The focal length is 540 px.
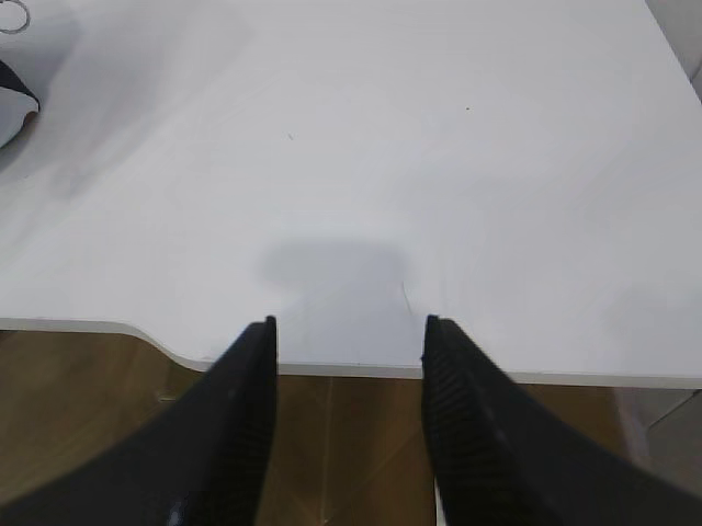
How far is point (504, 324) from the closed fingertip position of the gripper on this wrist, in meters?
0.254

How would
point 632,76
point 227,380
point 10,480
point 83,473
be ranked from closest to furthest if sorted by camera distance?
1. point 83,473
2. point 227,380
3. point 632,76
4. point 10,480

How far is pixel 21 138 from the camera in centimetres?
44.1

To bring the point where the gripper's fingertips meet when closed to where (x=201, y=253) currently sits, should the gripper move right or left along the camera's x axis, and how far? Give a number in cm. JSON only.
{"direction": "left", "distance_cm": 10.6}

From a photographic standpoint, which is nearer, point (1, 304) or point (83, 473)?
point (83, 473)

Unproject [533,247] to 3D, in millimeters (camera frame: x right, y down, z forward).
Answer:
(130, 3, 389)

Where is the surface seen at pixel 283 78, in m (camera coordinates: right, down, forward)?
(-0.064, -0.151, 0.494)

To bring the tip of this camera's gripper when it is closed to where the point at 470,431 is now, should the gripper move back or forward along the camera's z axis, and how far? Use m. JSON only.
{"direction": "back", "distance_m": 0.035}

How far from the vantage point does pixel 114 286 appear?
364 millimetres

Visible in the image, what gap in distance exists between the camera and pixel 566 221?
40.2 centimetres

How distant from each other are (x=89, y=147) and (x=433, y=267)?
0.292m

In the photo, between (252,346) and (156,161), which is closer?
(252,346)

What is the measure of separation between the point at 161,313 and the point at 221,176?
0.122 metres

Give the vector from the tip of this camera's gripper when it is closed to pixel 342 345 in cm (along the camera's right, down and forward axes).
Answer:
(-0.6, 4.0, 22.1)

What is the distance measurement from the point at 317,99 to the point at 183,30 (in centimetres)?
16.8

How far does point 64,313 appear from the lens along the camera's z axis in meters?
0.351

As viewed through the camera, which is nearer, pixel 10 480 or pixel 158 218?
pixel 158 218

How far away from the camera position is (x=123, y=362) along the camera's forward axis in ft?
3.906

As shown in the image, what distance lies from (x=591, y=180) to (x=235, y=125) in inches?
11.55

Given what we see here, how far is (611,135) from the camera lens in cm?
45.6

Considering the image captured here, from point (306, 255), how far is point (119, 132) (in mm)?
202

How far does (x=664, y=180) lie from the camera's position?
0.428m

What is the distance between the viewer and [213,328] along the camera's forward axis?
0.347 meters

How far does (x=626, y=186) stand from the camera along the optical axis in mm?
424

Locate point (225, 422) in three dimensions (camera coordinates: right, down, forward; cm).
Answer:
(-1.9, 2.6, 7.8)

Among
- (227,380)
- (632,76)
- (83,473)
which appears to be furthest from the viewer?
(632,76)

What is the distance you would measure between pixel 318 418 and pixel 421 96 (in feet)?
2.703
